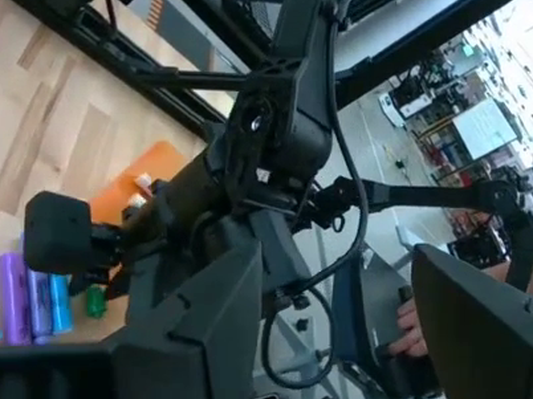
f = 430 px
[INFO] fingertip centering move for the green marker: left: 0.22 metres and down: 0.19 metres
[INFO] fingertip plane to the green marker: 0.26 metres
